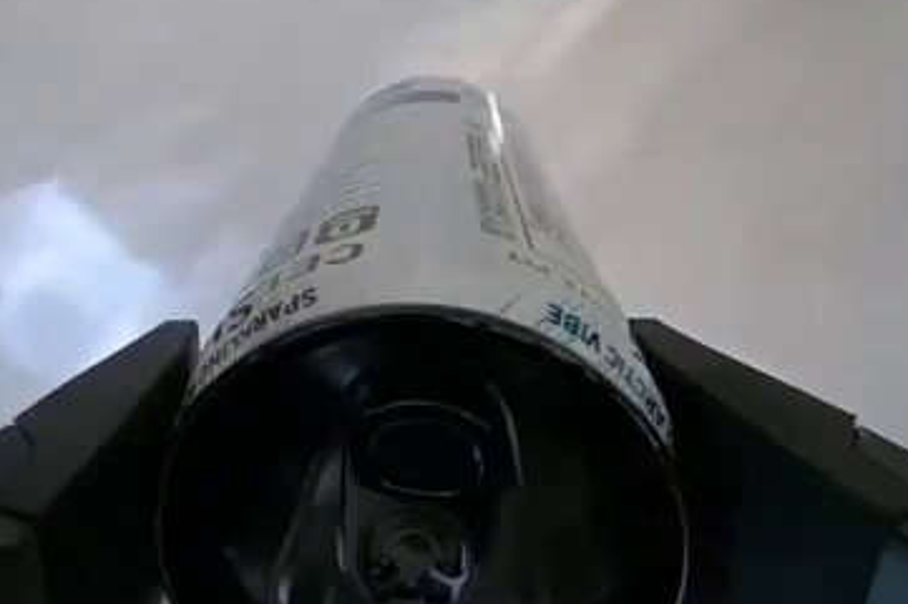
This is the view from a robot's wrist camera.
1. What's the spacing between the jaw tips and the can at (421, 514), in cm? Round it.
3
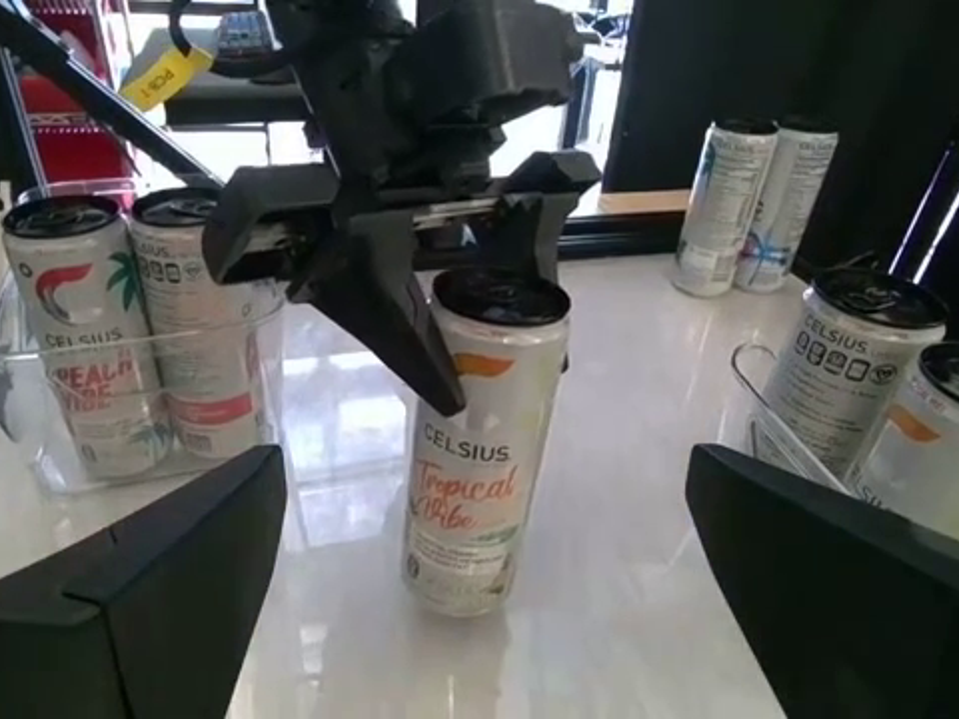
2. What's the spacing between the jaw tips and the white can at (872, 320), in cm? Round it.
25
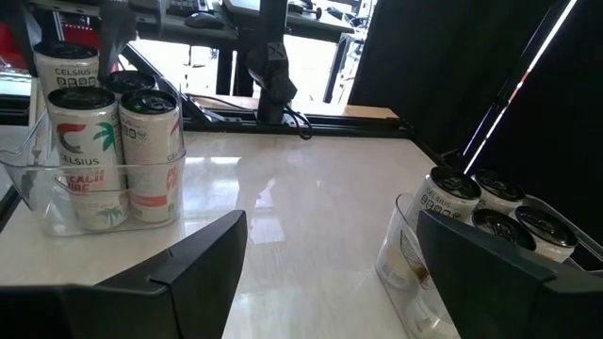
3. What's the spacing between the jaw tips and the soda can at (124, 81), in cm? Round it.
33
